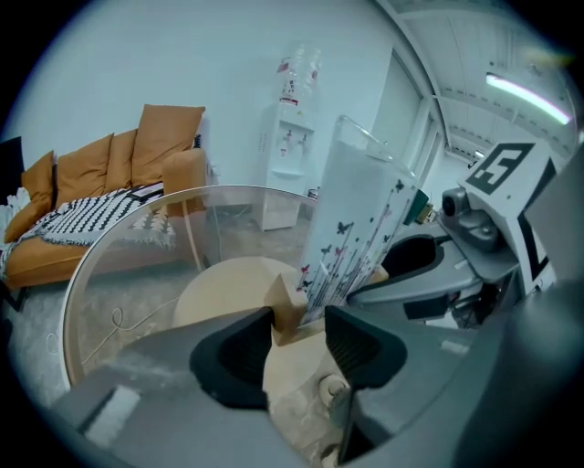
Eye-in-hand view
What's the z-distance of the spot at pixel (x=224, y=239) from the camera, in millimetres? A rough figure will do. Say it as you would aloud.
Four hundred fifty-six millimetres

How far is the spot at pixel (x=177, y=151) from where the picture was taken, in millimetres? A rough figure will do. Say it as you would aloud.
Four hundred ninety-one millimetres

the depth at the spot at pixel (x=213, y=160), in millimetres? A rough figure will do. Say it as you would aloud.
Seven hundred sixty-eight millimetres

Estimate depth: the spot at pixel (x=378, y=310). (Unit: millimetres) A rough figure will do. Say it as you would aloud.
Eighty-seven millimetres

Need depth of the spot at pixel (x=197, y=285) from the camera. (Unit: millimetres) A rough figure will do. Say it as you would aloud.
Three hundred fifty-three millimetres

